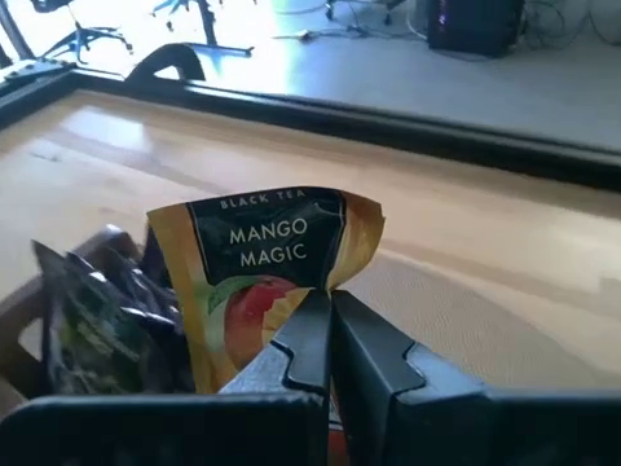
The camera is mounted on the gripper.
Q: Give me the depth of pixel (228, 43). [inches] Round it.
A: 120 in
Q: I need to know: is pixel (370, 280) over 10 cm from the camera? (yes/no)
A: yes
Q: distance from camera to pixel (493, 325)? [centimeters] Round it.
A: 20 cm
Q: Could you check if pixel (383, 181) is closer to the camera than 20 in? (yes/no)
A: yes
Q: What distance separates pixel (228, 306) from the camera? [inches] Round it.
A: 4 in
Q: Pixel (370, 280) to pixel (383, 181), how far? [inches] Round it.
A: 4 in
